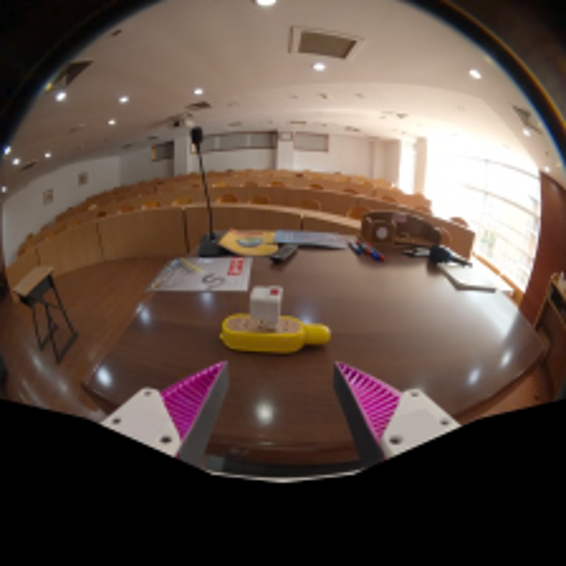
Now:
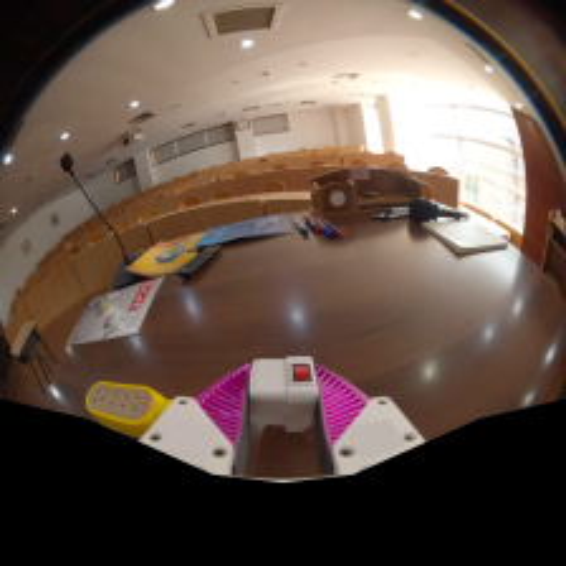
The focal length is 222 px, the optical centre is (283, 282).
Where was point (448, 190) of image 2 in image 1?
[464, 241]
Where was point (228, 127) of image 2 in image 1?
[271, 135]
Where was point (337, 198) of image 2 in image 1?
[381, 232]
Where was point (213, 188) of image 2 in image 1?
[251, 191]
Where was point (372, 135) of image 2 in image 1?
[405, 173]
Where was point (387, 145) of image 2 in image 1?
[417, 186]
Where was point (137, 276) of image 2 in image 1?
[225, 251]
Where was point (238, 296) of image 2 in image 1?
[324, 282]
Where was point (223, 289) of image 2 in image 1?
[311, 275]
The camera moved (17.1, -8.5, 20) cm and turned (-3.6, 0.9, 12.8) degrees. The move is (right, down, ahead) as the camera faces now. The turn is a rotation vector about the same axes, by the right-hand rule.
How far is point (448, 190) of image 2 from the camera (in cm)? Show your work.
Same point in image 1: (464, 241)
Lens distortion: too large to triangulate
Depth ≈ 182.4 cm
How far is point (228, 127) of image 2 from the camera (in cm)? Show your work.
Same point in image 1: (271, 135)
Lens distortion: too large to triangulate
Depth ≈ 548.9 cm
